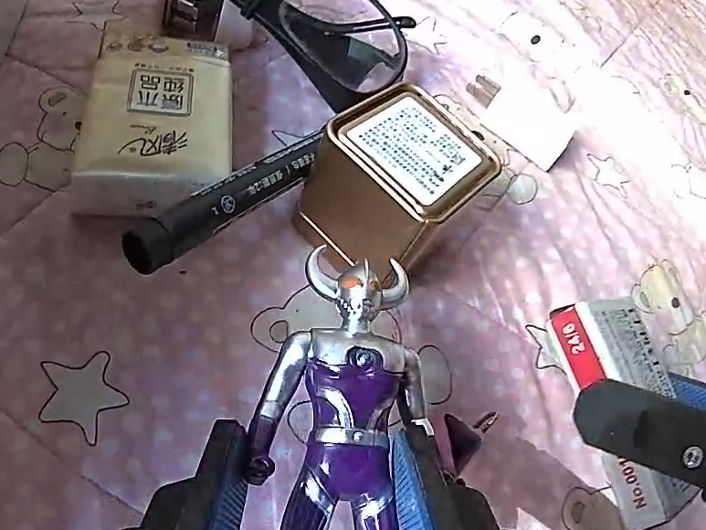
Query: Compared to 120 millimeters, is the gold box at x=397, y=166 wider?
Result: No.
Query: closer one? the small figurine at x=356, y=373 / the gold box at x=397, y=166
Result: small figurine
